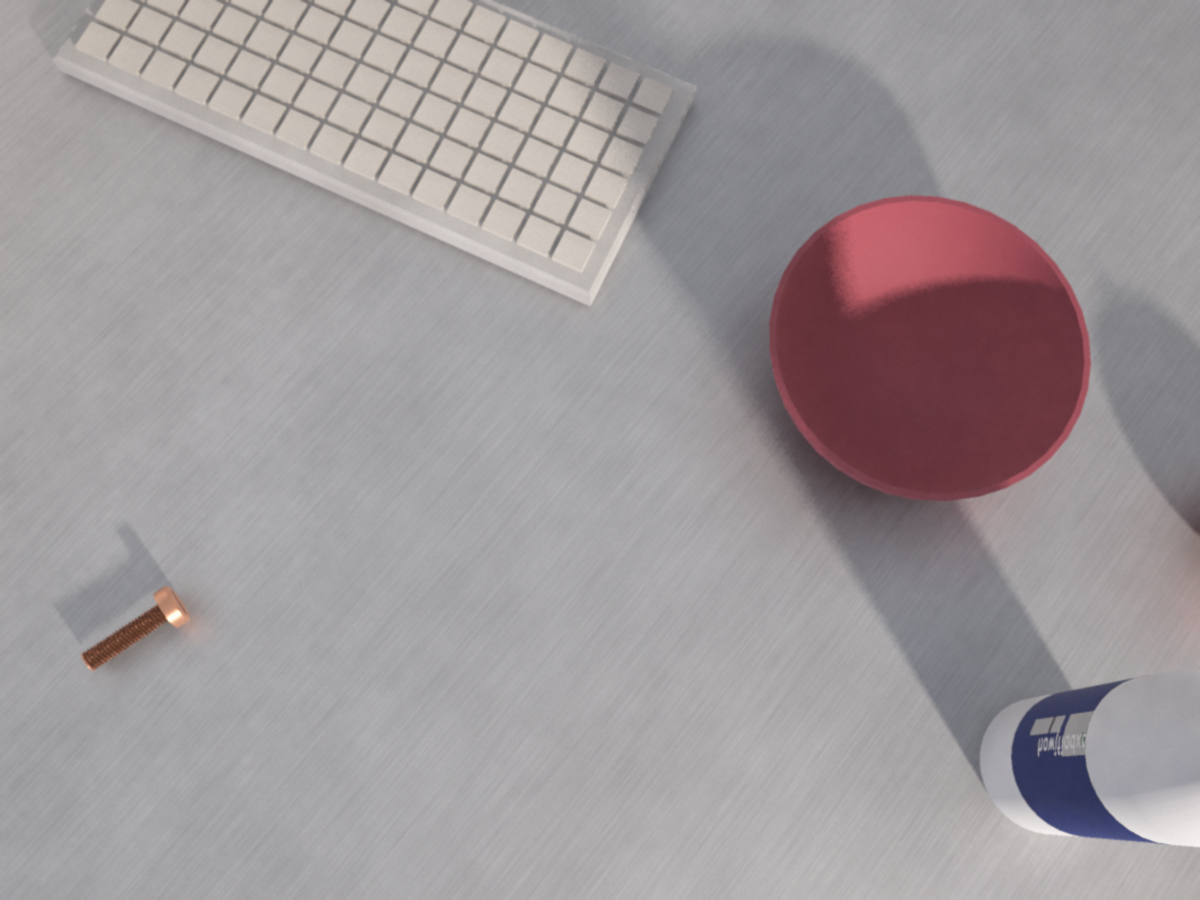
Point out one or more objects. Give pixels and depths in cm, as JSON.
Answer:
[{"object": "keyboard", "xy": [411, 113], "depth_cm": 62.0}]

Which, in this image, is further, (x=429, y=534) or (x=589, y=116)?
(x=589, y=116)

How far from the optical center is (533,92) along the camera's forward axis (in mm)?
623

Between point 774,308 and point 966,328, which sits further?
point 966,328

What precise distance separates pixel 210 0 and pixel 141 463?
0.795ft

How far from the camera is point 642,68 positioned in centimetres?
63.2

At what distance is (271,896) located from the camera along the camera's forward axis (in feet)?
1.747

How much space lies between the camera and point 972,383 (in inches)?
23.72

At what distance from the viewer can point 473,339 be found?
604mm

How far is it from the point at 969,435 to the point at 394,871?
33.3cm

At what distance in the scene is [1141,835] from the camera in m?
0.439

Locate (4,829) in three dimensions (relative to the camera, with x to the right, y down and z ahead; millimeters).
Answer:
(-259, 165, 536)

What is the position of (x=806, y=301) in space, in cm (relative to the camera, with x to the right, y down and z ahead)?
(9.9, -7.1, 59.2)

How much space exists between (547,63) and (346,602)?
0.947ft

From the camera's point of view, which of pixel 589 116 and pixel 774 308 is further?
pixel 589 116

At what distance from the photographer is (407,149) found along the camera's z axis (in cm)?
61.2

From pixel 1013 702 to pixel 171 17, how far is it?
1.755ft

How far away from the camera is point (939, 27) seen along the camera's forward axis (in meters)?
0.662
